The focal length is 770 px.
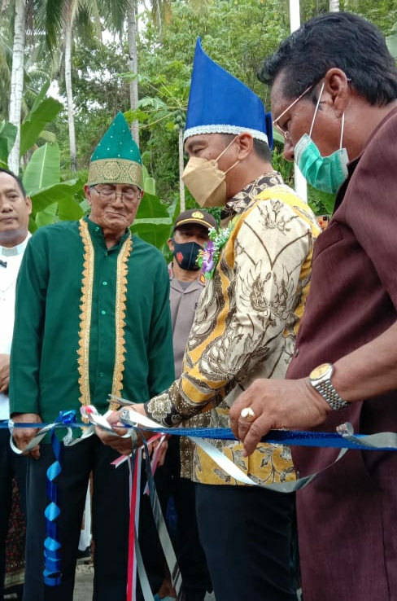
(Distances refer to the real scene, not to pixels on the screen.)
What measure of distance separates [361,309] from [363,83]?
573 millimetres

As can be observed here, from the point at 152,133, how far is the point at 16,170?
8732 mm

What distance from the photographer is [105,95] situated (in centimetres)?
2998

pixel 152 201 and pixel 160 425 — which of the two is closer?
pixel 160 425

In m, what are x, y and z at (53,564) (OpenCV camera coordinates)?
(-0.59, 1.08, 3.13)

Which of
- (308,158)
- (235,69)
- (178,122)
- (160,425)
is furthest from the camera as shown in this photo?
(235,69)

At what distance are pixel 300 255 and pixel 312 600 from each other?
1026mm

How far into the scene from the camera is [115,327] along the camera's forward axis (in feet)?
11.4

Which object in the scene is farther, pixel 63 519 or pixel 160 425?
pixel 63 519

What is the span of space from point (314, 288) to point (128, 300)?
179 centimetres

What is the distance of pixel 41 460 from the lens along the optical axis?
3336 mm

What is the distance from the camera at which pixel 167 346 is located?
3650mm

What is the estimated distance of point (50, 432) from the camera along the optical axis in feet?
10.5

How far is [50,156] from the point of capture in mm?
9625

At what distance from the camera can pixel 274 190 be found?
2.57m

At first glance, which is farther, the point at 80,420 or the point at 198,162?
the point at 80,420

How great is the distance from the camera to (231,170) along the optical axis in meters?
2.75

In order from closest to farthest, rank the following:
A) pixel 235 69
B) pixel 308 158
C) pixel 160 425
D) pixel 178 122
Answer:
1. pixel 308 158
2. pixel 160 425
3. pixel 178 122
4. pixel 235 69

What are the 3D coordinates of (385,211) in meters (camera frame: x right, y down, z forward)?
(0.38, -0.18, 1.58)

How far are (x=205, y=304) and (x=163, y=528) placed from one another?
30.6 inches

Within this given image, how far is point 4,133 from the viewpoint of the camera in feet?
31.3

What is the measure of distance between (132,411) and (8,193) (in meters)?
2.33

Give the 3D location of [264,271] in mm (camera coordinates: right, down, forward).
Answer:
(202, -88, 2342)
